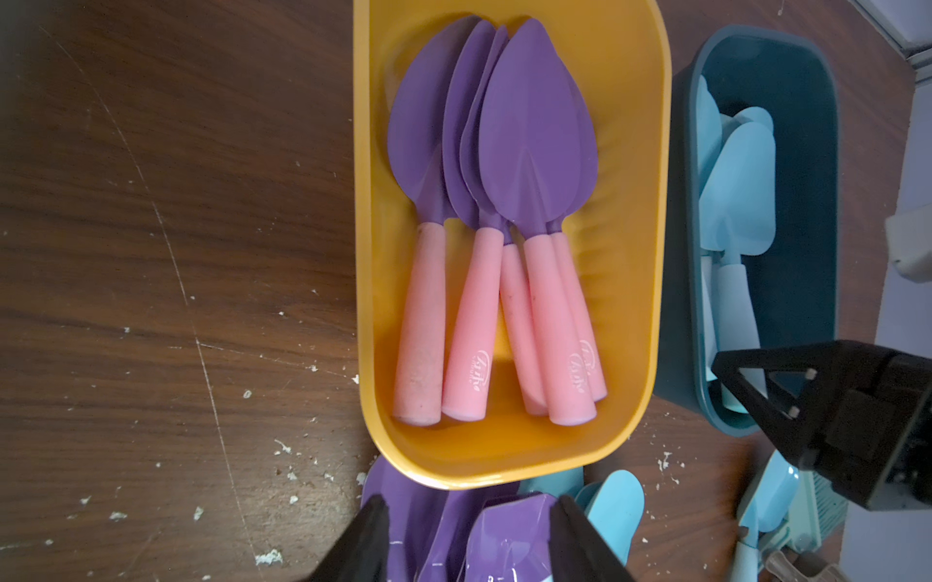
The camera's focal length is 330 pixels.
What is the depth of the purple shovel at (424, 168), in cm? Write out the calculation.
Actual size ≈ 19.1 cm
Opposite edges: (399, 419), (438, 34)
Size in pixels = √((438 − 399)² + (419 − 34)²) = 387 px
Distance from the camera = focal length × actual size / size in pixels = 330 × 19.1 / 387 = 16.3 cm
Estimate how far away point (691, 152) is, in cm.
19.2
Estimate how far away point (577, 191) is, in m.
0.212
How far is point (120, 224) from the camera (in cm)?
15.4
